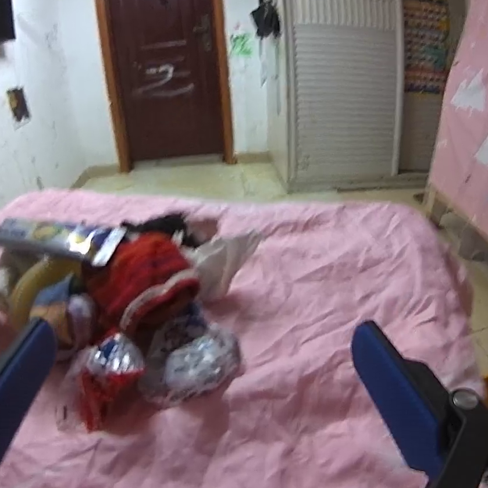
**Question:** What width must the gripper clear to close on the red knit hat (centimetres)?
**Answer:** 7.1

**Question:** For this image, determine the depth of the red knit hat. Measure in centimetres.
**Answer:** 23.5

